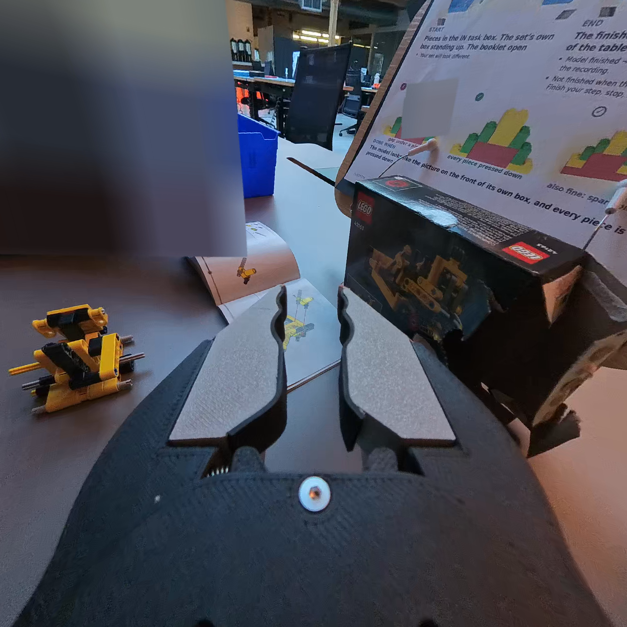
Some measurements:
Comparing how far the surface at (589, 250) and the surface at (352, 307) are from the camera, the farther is the surface at (589, 250).
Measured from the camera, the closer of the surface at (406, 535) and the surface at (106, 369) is the surface at (406, 535).
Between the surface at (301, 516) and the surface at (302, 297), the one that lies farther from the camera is the surface at (302, 297).
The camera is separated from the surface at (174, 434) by 64 mm.
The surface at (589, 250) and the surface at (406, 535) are 227 mm apart.
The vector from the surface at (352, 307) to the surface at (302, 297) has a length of 169 mm.
